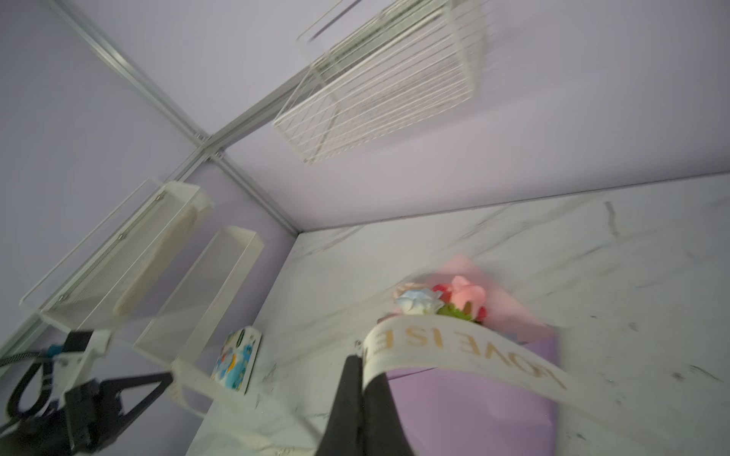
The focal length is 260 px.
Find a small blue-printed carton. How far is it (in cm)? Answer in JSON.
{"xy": [232, 372], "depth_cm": 60.3}
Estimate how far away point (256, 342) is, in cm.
68.4
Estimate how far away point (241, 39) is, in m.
0.47
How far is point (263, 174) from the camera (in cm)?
78.4
